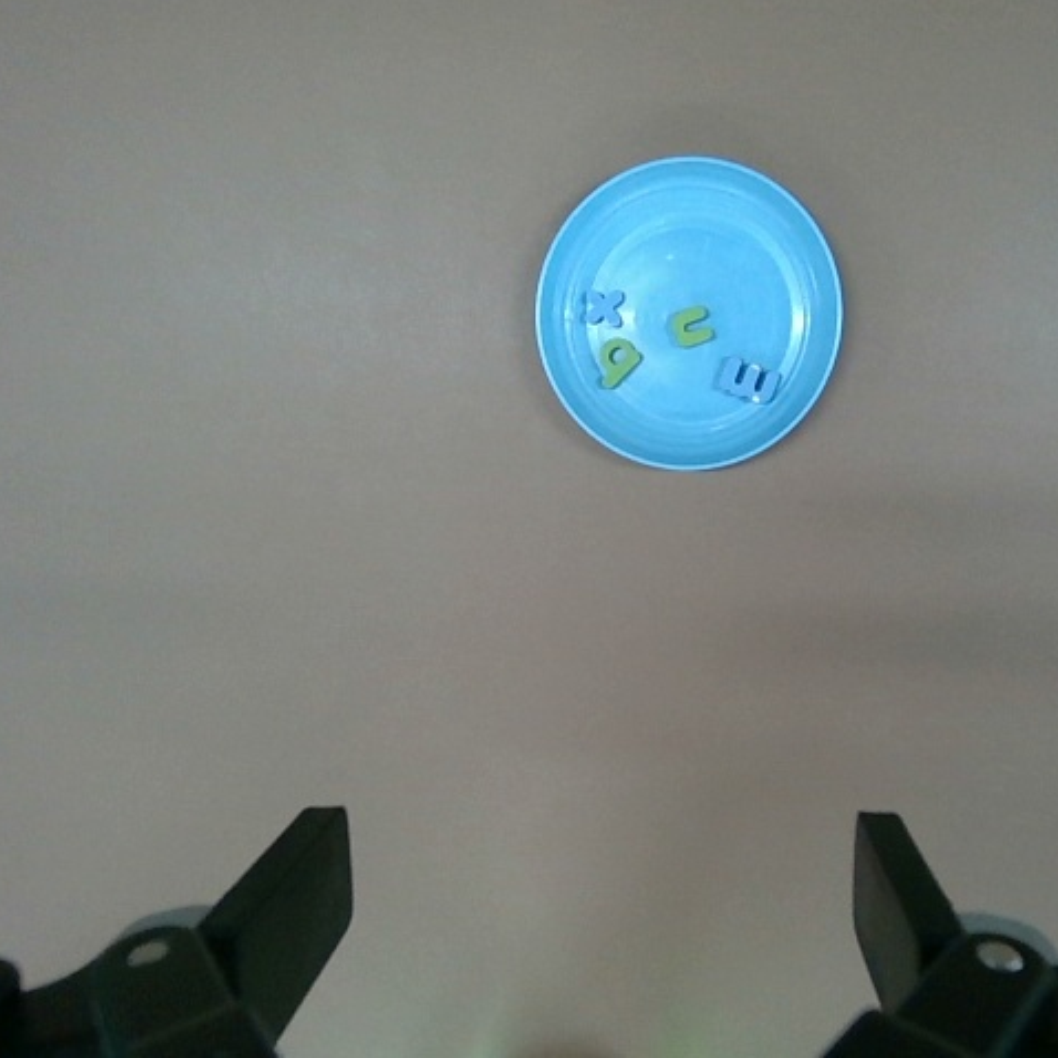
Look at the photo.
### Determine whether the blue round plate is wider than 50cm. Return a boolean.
False

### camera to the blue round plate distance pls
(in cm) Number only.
57.7

